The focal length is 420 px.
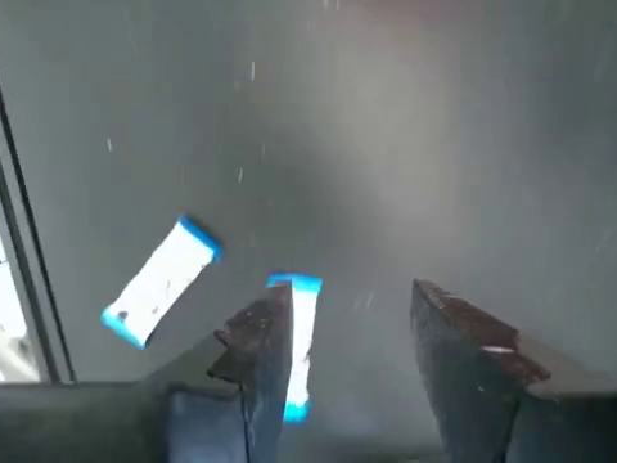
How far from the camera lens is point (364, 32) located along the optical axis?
25.9 centimetres

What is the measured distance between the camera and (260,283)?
0.278 meters

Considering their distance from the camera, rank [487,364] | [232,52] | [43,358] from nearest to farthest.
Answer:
[487,364]
[232,52]
[43,358]

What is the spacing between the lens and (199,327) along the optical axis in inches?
11.04

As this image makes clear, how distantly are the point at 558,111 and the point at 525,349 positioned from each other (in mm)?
258

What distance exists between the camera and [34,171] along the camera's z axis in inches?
10.38

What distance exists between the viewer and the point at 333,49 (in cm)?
26.0

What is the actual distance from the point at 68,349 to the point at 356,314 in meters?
0.193

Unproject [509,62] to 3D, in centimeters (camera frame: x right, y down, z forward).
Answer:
(12.9, -10.9, 26.4)

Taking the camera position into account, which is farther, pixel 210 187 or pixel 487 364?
pixel 210 187

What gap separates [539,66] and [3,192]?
0.353m

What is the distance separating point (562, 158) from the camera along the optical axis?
0.273 metres

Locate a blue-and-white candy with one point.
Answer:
[296,345]

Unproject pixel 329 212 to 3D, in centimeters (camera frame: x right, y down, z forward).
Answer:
(1.4, -1.2, 27.3)

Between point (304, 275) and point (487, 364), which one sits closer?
point (487, 364)

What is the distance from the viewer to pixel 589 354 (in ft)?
0.952

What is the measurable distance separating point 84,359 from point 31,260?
0.073m

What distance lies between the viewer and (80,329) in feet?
0.911
